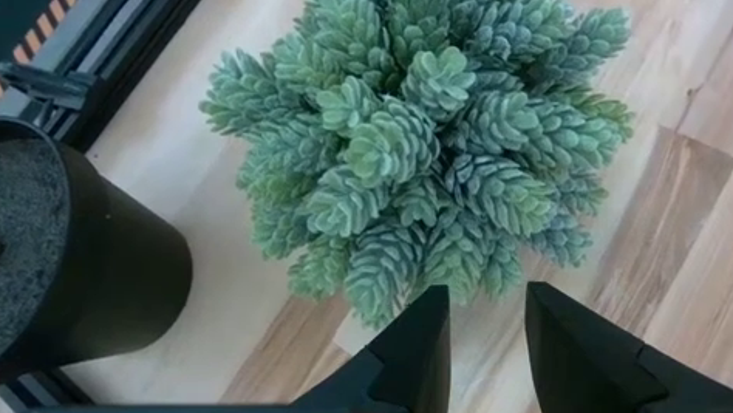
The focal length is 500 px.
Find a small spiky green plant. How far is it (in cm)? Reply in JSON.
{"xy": [426, 122], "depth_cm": 14.4}
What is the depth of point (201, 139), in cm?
32.1
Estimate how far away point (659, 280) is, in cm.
23.9
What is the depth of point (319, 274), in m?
0.171
